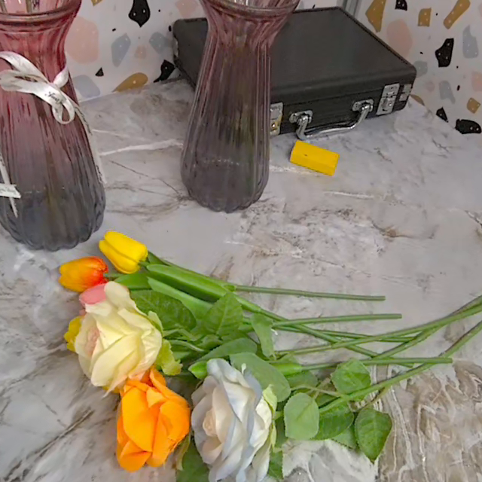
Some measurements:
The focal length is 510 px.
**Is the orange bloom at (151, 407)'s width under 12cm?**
Yep

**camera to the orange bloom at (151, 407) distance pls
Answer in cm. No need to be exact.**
Roughly 38cm.

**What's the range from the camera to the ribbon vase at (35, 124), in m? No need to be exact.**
0.40m from the camera.

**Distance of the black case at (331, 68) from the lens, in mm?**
It's roughly 687mm from the lens.

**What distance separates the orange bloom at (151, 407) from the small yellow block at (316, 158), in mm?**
About 394mm apart.

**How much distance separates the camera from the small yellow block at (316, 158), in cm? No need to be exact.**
Its depth is about 65cm.

